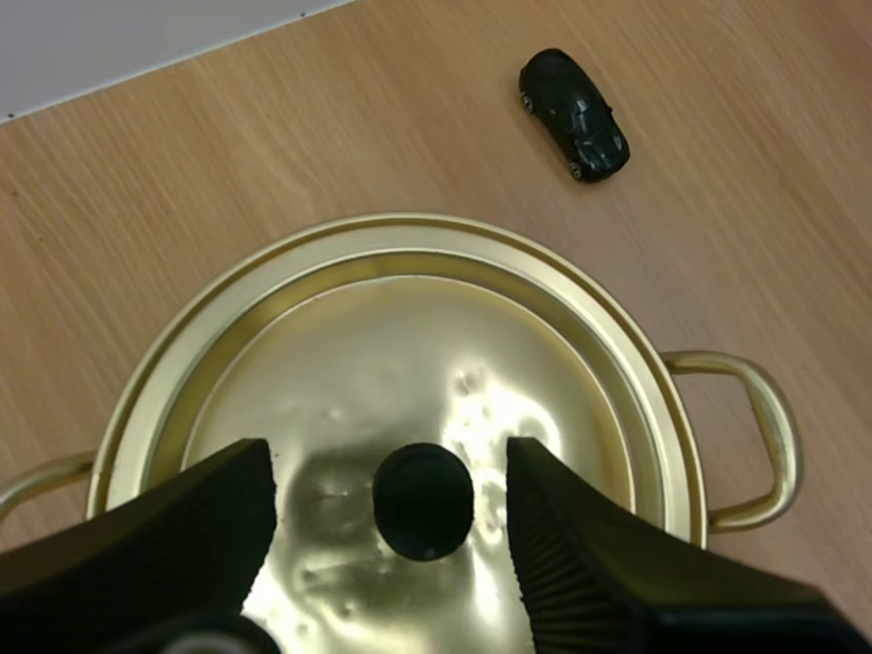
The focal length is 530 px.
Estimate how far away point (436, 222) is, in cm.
16.8
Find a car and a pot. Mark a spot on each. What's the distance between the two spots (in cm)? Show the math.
Car: pixel (559, 91), depth ≈ 24.9 cm
Pot: pixel (368, 337), depth ≈ 16.1 cm
Difference in the image plane ≈ 13.7 cm
Depth difference = 24.9 − 16.1 = 8.8 cm
Straight-line distance = √(difference in the image plane² + depth difference²) = √(13.7² + 8.8²) = 16.3 cm
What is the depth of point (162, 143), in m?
0.240
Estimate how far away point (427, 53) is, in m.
0.268
